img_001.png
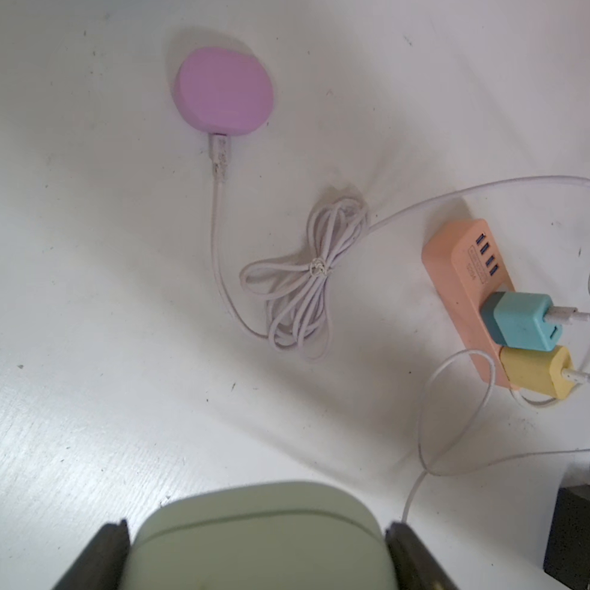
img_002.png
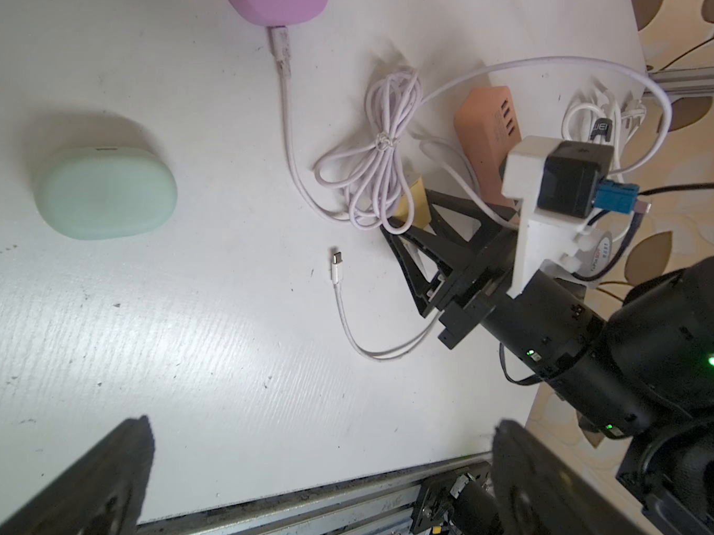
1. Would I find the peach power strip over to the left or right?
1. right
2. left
1
